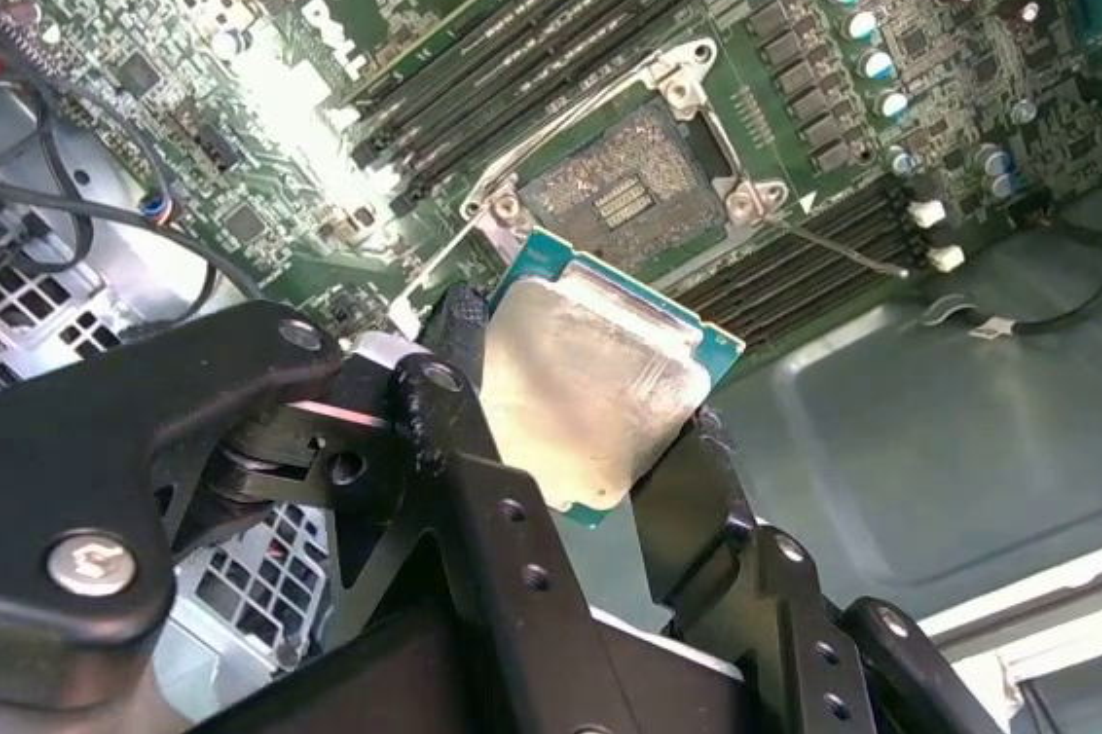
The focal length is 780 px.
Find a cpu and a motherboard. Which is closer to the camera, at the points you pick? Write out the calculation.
Cpu: pixel (596, 390), depth ≈ 14.2 cm
Motherboard: pixel (275, 108), depth ≈ 26.5 cm
Comparison: 14.2 < 26.5
Answer: cpu
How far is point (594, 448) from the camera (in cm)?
14.9
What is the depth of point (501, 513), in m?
0.09
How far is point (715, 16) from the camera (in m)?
0.24
